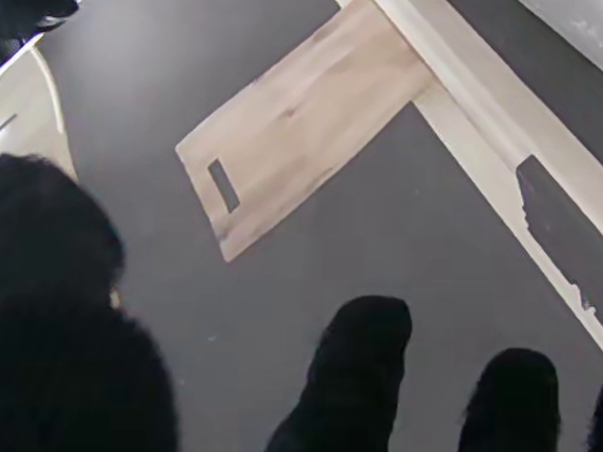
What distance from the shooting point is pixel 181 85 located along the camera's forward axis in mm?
1013

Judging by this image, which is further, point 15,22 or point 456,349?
point 456,349

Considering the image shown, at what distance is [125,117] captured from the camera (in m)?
1.050

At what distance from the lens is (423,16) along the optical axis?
805 mm

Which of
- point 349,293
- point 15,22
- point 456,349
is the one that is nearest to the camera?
point 15,22

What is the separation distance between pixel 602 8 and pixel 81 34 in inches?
37.51

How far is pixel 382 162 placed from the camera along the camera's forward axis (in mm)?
760

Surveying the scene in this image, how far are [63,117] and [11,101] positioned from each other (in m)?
0.139

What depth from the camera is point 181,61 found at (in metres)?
1.033

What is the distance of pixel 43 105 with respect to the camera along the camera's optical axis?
1163 mm

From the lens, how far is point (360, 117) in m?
0.803

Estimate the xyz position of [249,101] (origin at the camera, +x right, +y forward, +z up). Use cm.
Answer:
(-6.0, 91.8, 15.3)

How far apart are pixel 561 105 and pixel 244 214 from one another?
14.51 inches

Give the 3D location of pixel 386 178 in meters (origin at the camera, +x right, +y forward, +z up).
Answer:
(0.090, 0.750, 0.049)

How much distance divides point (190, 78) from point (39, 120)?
0.284 metres

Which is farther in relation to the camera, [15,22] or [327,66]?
[327,66]

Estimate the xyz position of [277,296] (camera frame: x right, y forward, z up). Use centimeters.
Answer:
(-2.2, 77.4, -7.3)

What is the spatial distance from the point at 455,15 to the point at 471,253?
0.912ft

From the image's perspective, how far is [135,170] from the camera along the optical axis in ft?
3.258

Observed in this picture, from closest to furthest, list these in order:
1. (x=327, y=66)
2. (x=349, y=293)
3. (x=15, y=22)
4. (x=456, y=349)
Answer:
1. (x=15, y=22)
2. (x=456, y=349)
3. (x=349, y=293)
4. (x=327, y=66)

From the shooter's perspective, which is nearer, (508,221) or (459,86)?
(508,221)

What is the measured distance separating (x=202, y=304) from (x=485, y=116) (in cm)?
36.9

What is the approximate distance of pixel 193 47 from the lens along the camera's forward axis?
103.2cm
